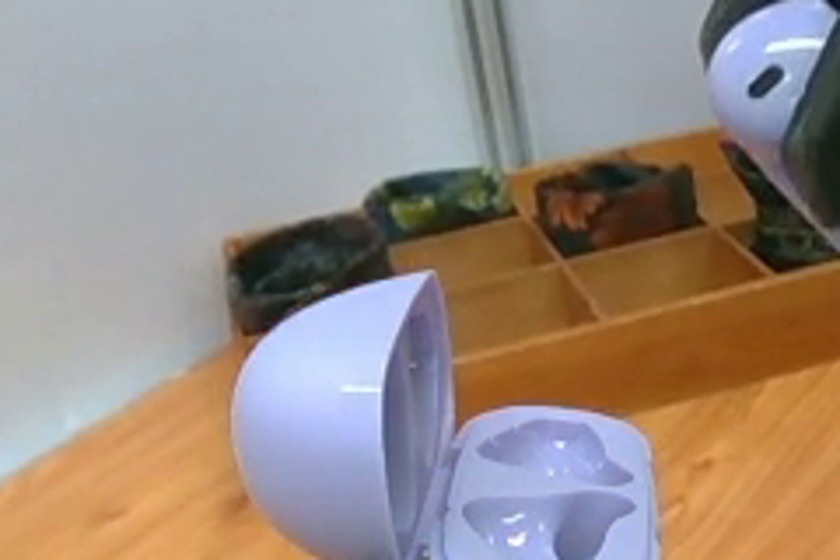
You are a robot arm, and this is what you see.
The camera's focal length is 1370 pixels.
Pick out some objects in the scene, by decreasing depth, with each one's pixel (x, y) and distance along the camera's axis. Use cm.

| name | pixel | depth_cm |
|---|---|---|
| camouflage fabric item | [418, 204] | 78.2 |
| camouflage fabric item | [271, 278] | 73.3 |
| camouflage fabric item | [603, 204] | 70.8 |

